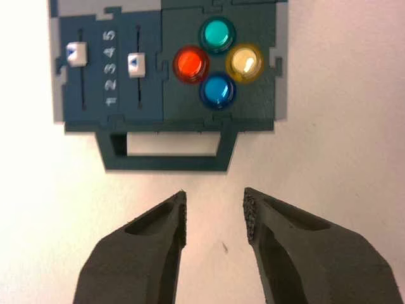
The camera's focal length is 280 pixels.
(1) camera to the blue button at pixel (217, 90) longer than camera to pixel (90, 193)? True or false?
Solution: False.
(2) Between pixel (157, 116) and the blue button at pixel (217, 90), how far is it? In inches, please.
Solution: approx 2.3 inches
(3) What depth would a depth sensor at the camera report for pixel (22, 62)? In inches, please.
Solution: Its depth is about 13.7 inches.
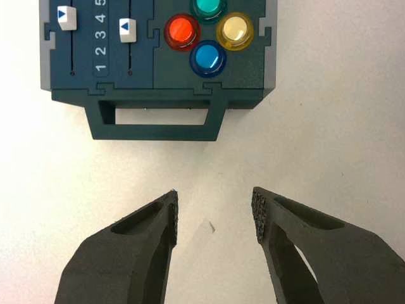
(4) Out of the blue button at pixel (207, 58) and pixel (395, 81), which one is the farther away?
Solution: The farther one is pixel (395, 81).
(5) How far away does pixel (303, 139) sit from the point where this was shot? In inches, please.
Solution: Approximately 12.8 inches.
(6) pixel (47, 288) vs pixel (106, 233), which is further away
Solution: It's pixel (47, 288).
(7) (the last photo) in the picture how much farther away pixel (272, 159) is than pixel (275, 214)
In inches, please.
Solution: 8.5 inches, approximately.
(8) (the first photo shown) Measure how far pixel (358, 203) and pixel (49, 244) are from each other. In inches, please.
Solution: About 15.6 inches, straight-line.
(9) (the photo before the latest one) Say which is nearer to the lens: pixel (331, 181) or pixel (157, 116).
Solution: pixel (157, 116)
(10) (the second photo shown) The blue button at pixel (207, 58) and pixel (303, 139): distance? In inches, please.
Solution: The distance is about 6.3 inches.
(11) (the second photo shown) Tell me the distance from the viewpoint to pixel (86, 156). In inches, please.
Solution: Somewhere near 13.5 inches.
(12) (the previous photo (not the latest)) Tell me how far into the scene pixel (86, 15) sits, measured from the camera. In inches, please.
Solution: It's 9.8 inches away.
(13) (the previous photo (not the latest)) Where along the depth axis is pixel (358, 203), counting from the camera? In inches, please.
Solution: Maybe 12.5 inches.
